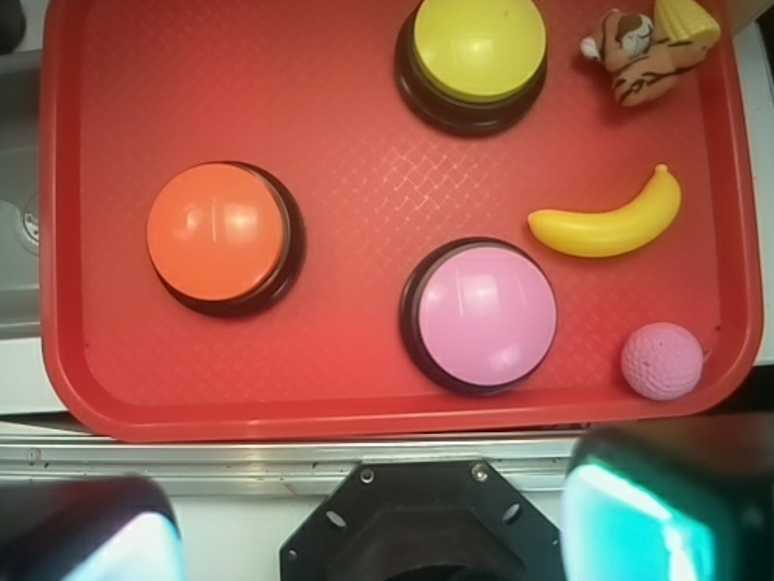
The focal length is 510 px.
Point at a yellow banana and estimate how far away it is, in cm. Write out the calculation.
Position in the image: (612, 233)
Edges: (545, 245), (680, 194)
Apparent span = √((680 - 545)² + (245 - 194)²) = 144 px
Physical span ≈ 8.3 cm
Depth = focal length · physical span / apparent span = 510 · 8.3 / 144 = 29.4 cm
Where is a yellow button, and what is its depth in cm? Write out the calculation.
Position in the image: (477, 25)
Edges: (414, 39), (545, 39)
Apparent span = 545 - 414 = 131 px
Physical span ≈ 6.9 cm
Depth = focal length · physical span / apparent span = 510 · 6.9 / 131 = 26.9 cm
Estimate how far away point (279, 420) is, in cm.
28.1
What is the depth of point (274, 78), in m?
0.297
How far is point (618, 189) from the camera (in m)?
0.297
